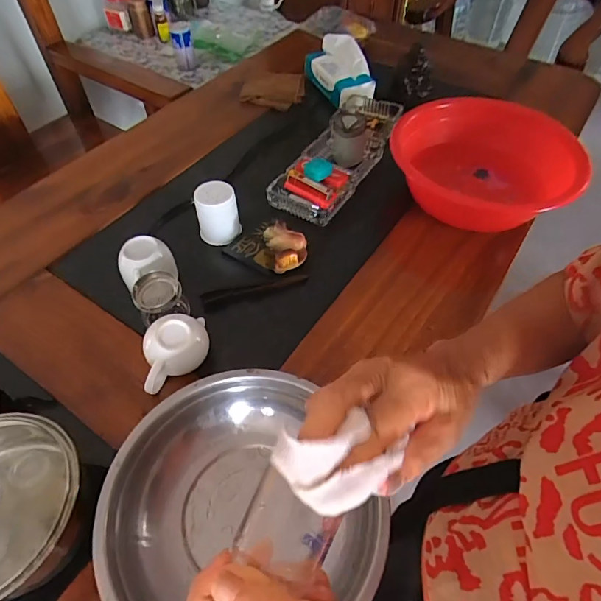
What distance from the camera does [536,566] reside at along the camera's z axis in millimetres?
279

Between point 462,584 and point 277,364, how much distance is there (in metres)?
0.338

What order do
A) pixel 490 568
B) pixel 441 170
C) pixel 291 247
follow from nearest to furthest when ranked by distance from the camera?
pixel 490 568 < pixel 291 247 < pixel 441 170

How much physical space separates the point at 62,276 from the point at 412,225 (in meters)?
0.548

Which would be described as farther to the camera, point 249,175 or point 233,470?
point 249,175

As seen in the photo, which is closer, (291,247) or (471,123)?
(291,247)

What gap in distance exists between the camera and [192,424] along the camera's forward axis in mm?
463

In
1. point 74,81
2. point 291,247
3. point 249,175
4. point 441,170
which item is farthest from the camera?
point 74,81

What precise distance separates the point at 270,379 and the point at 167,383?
0.469 ft

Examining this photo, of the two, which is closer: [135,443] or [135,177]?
[135,443]

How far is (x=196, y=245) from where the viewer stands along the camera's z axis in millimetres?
697

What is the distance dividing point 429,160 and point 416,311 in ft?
1.000

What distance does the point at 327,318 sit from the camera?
1.964 feet

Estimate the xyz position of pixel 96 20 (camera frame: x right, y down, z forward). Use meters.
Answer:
(-0.764, -1.048, 1.595)

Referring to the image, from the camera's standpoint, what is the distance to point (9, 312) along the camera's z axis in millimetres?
596

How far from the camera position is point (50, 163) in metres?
1.479

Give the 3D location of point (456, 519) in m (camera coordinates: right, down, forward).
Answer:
(0.131, 0.184, 0.358)

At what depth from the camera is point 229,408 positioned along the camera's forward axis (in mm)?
476

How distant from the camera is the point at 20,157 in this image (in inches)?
52.11

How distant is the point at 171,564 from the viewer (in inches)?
16.74

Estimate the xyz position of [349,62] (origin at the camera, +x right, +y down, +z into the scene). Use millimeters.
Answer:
(105, -508, 910)

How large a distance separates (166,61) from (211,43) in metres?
0.154

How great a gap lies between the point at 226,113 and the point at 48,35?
76.6 centimetres
